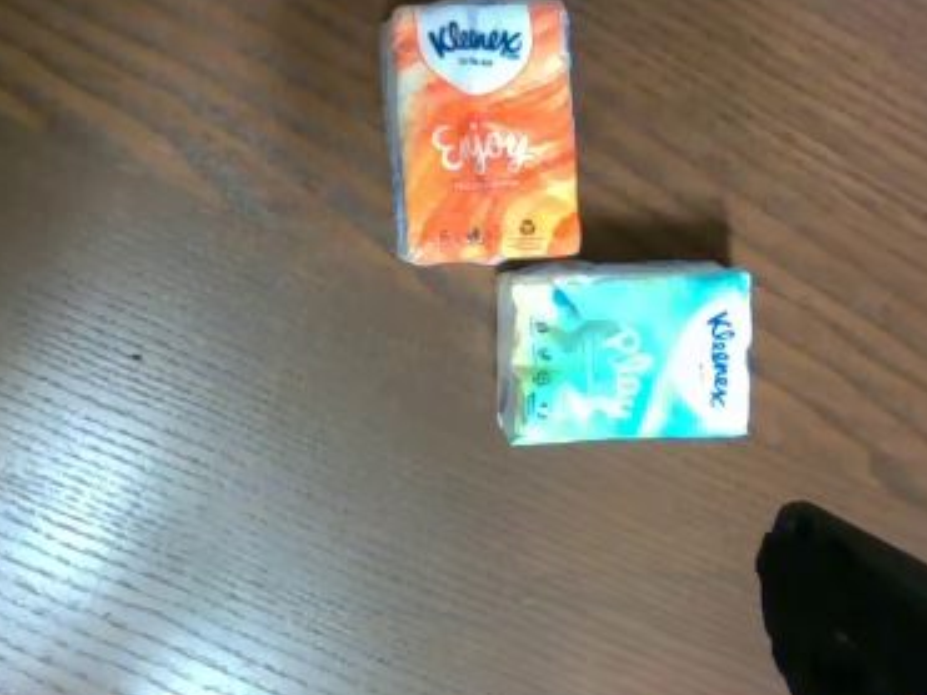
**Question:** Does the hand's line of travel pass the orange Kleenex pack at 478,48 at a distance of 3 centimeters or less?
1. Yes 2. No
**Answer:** 2. No

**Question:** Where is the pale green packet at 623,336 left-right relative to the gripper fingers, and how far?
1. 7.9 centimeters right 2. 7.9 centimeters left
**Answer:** 1. 7.9 centimeters right

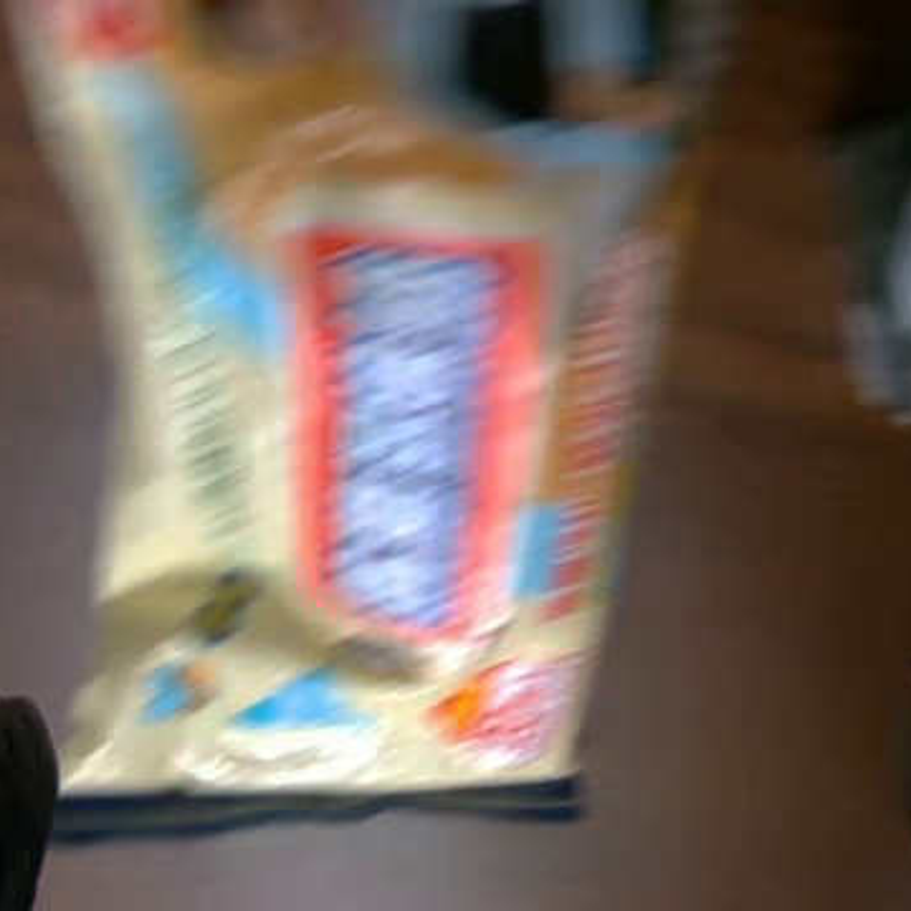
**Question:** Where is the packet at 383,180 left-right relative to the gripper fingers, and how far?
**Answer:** 1.2 centimeters left

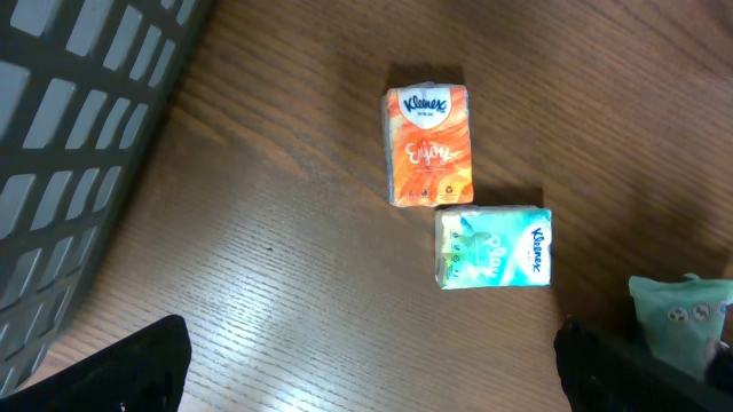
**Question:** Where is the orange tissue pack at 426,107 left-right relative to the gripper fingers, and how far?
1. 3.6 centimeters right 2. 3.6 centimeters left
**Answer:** 1. 3.6 centimeters right

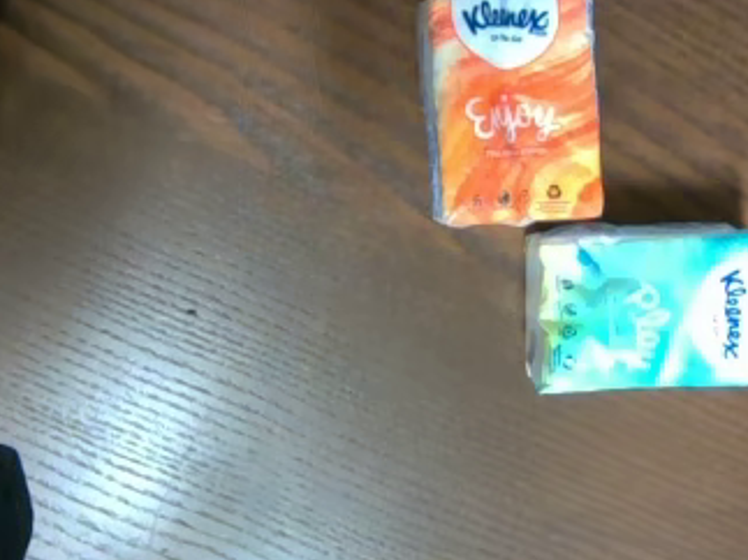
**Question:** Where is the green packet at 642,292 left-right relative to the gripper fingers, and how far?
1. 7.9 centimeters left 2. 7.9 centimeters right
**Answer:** 2. 7.9 centimeters right

